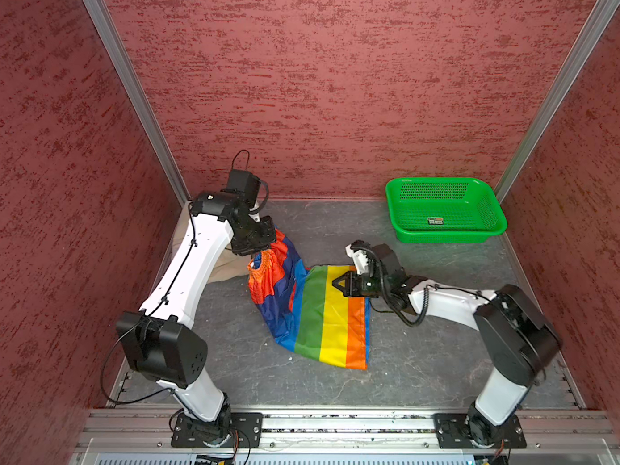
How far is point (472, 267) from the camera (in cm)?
106.1
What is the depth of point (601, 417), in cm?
79.2
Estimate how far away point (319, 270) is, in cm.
102.3
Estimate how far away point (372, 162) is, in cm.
113.8
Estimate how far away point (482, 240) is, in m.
1.15
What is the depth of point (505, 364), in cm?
50.9
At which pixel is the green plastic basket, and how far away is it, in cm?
(462, 211), 121.2 cm
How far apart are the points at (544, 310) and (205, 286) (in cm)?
102.0
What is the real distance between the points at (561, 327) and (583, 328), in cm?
8.4
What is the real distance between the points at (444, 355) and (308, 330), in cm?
37.3
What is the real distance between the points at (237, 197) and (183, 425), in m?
0.57
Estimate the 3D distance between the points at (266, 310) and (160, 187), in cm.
62.1
